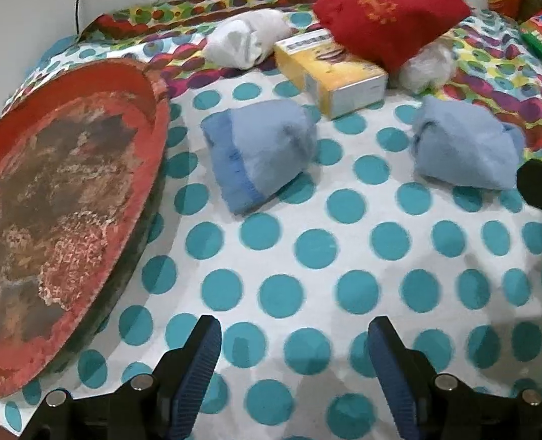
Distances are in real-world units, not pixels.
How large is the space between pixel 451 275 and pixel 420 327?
37 millimetres

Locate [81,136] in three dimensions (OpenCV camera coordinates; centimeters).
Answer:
(-18.7, -8.4, 25.6)

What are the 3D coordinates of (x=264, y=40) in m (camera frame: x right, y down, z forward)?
(-0.008, -0.158, 0.240)

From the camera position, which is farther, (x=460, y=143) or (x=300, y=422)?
(x=460, y=143)

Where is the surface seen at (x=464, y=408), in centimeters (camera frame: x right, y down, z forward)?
(4.8, 4.7, 5.6)

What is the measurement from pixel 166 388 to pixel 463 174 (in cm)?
18.7

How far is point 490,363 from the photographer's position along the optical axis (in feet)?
0.413

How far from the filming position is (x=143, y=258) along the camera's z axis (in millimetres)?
184

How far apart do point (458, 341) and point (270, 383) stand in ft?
0.340

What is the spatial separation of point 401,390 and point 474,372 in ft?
0.311

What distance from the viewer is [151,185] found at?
0.161m

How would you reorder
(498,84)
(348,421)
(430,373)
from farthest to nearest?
(498,84) > (348,421) > (430,373)

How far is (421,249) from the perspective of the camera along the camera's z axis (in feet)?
0.541

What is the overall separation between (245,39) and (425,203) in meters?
0.196

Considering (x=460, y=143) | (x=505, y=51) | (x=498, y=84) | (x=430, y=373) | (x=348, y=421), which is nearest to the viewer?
(x=430, y=373)

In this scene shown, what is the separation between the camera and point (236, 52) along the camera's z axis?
239 millimetres

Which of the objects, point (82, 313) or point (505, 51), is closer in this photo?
point (82, 313)

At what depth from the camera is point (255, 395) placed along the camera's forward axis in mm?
138

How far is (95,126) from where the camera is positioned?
259 mm

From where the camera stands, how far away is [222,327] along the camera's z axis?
158 mm

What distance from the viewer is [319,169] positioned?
0.657 ft

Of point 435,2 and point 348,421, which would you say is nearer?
point 348,421
